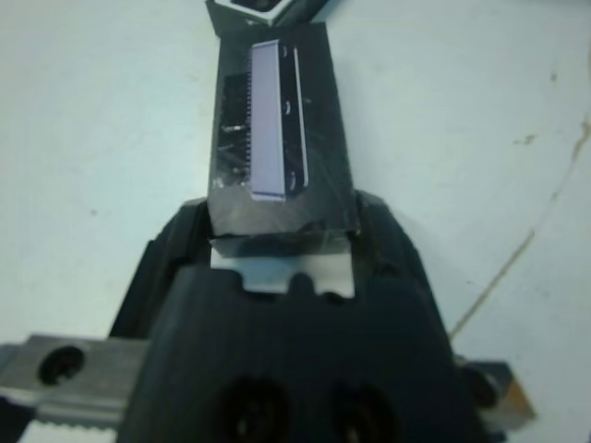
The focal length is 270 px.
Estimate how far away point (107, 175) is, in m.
0.146
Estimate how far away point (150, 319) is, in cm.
6.1
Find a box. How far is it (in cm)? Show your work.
Location: (282, 197)
Edge pixels: (213, 148), (343, 136)
Span in pixels = sqrt((343 - 213)^2 + (148 - 136)^2) = 131 px
Physical span ≈ 5.2 cm
Depth = focal length * physical span / span in pixels = 270 * 5.2 / 131 = 10.7 cm
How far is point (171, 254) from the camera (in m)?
0.075
